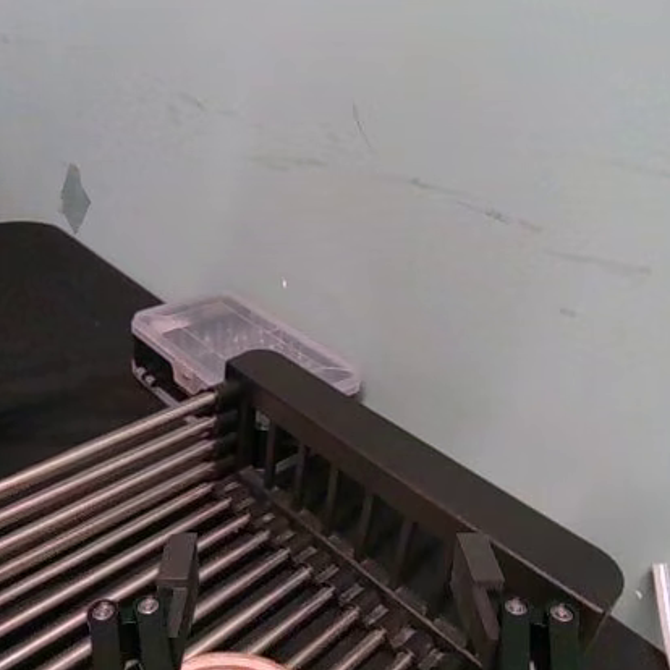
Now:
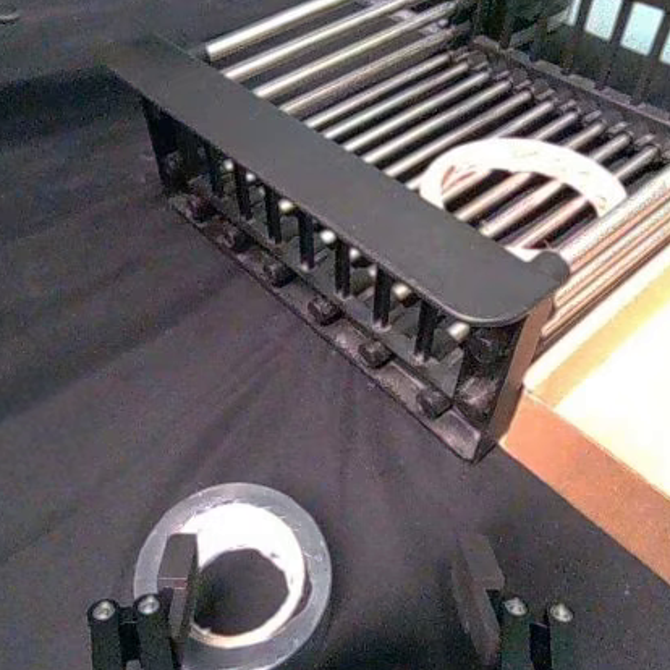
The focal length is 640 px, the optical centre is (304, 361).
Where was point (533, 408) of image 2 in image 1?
out of view
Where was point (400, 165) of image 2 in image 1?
out of view
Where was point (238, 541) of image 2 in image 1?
out of view
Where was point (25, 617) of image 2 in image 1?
out of view
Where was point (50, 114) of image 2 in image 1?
out of view
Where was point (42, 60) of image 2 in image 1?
out of view
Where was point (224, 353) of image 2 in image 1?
out of view
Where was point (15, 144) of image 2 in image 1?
out of view
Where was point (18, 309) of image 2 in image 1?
out of view
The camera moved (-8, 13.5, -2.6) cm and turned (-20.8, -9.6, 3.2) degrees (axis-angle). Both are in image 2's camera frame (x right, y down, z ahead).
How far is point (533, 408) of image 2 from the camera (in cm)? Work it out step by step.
Same point in image 1: out of view, so can't triangulate
Depth by eye ≈ 21.0 cm
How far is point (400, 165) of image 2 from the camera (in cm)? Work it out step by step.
Same point in image 1: out of view, so can't triangulate
Depth by eye ≈ 33.2 cm
